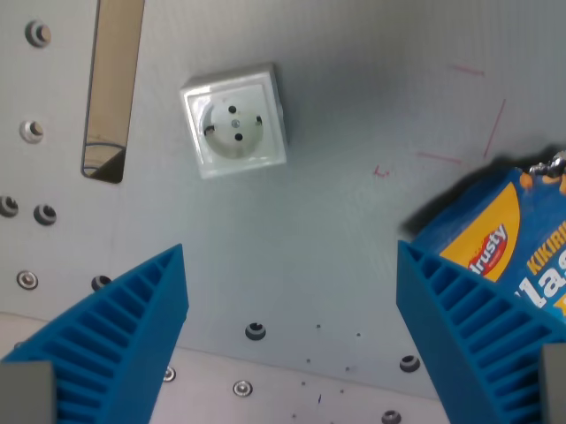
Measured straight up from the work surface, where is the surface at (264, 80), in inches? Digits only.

1.6

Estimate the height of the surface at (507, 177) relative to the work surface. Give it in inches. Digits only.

1.1

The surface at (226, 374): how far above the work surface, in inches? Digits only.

0.0

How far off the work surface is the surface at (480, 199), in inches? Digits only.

1.1

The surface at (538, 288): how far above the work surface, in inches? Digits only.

1.3

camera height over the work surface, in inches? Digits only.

15.9

